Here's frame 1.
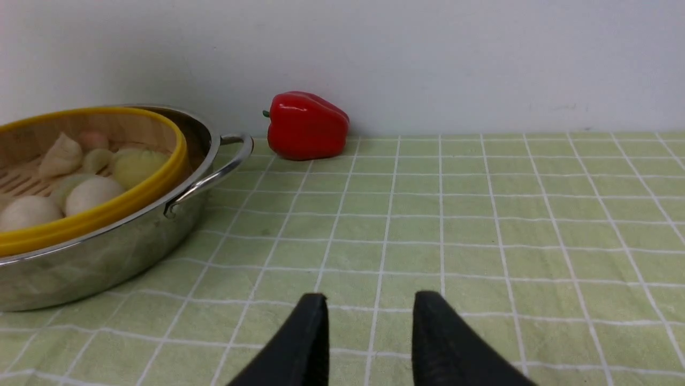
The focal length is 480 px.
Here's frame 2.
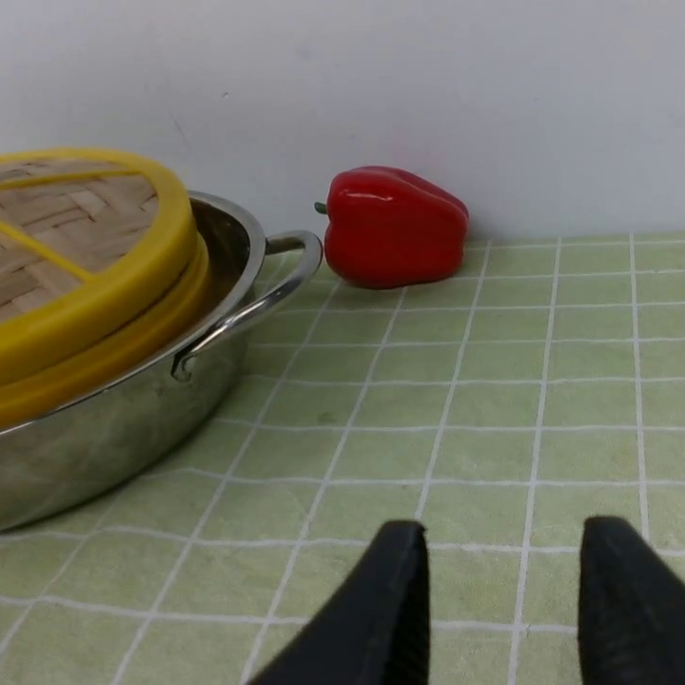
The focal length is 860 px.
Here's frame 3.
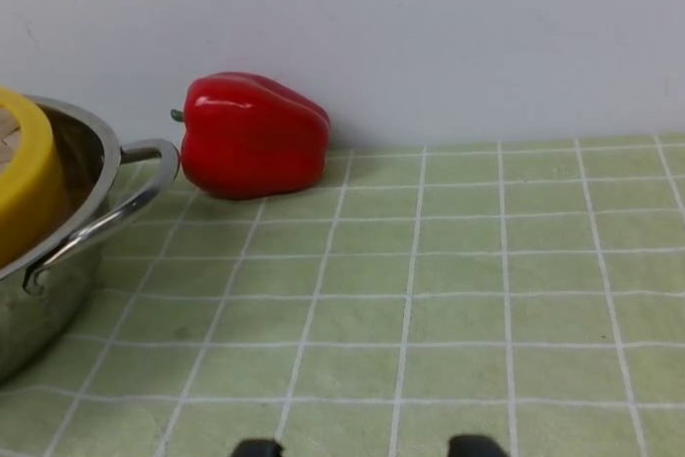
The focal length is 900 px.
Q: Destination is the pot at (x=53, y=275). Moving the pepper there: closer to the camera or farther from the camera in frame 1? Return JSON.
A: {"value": "closer"}
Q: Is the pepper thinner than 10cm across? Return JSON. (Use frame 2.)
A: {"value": true}
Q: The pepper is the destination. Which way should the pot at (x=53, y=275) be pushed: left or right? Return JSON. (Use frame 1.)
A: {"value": "right"}
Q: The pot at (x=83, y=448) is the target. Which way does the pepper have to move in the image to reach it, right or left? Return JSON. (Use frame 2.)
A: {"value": "left"}
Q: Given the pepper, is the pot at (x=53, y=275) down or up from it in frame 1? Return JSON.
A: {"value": "down"}
